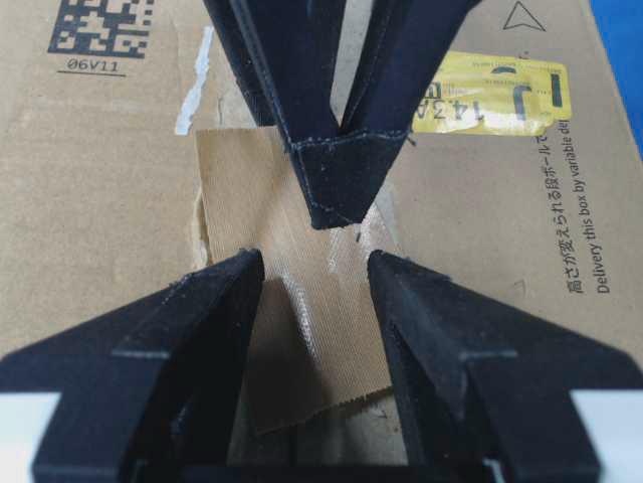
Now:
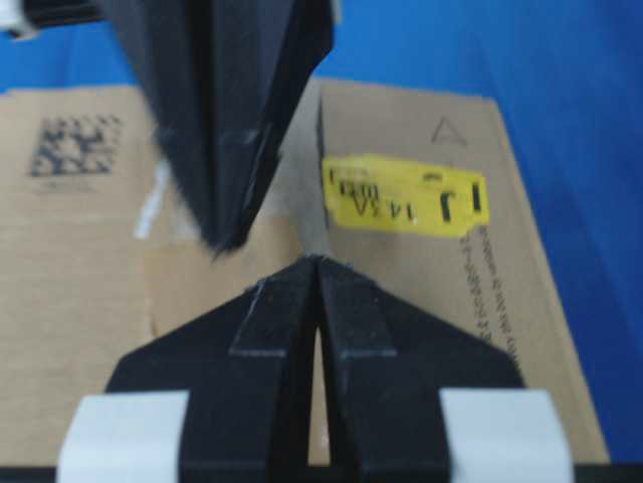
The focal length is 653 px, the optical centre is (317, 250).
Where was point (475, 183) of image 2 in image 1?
[555, 74]
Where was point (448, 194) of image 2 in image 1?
[523, 88]
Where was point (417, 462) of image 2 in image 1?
on the gripper
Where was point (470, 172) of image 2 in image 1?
[549, 62]
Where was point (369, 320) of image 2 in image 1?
on the gripper
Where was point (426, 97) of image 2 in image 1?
out of view
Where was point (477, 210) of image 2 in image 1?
[557, 104]
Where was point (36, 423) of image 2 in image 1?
[72, 321]
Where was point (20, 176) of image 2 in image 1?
[41, 52]
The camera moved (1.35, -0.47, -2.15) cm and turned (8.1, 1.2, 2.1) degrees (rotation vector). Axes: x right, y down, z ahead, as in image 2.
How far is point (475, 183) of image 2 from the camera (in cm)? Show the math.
In image 1: (555, 74)
Lens distortion: small
Corrected for the turn = (555, 74) rotated by (-8.1, -1.2, -2.1) degrees = (529, 163)
Shift in x = 529 - 475 = 54 px
Pixels from centre = 529 - 317 = 212 px
Depth = (focal length * move right - pixels from centre * move ahead) / shift = (653 * 1.35 - 212 * (-2.15)) / 54 = (881.55 - (-455.8)) / 54 = 1337.35 / 54 = 24.8 cm
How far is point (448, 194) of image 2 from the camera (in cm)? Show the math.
In image 1: (523, 88)
Lens distortion: small
Corrected for the turn = (523, 88) rotated by (-8.1, -1.2, -2.1) degrees = (499, 177)
Shift in x = 499 - 448 = 51 px
Pixels from centre = 499 - 317 = 182 px
Depth = (focal length * move right - pixels from centre * move ahead) / shift = (653 * 1.35 - 182 * (-2.15)) / 51 = (881.55 - (-391.3)) / 51 = 1272.85 / 51 = 25.0 cm
